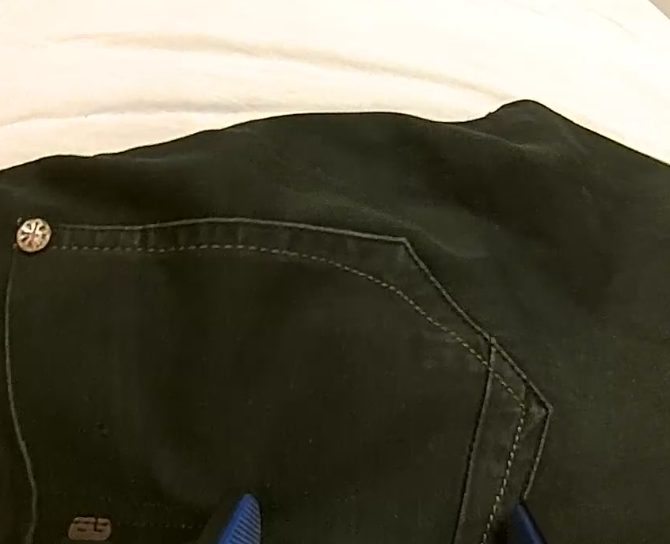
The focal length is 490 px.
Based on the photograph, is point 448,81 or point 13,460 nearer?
point 13,460

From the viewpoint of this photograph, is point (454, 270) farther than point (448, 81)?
No

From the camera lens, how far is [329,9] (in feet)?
0.964

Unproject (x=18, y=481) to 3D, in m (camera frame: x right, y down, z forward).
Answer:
(-0.082, 0.047, 0.097)

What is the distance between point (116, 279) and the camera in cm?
12.6

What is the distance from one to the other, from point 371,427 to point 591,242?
11.4 centimetres

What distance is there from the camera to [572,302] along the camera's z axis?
156 millimetres

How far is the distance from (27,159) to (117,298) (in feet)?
0.351

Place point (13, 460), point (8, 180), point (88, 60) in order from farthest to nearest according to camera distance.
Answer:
1. point (88, 60)
2. point (8, 180)
3. point (13, 460)

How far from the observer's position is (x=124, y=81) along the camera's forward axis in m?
0.214

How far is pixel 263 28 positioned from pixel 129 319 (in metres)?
0.210

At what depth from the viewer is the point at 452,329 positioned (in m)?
0.135

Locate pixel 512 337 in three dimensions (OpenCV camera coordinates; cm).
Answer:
(5.3, 1.9, 14.0)

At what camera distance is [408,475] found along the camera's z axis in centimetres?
11.6

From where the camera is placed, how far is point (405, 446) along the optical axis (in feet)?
0.391

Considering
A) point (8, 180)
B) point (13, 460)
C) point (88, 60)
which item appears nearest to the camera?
point (13, 460)

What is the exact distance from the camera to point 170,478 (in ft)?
0.352

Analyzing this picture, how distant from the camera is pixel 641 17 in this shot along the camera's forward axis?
0.611m

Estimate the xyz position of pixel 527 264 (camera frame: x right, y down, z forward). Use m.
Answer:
(0.065, -0.004, 0.160)

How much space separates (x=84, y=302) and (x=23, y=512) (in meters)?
0.057

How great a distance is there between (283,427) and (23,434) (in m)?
0.069

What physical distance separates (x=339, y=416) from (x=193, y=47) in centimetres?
21.4
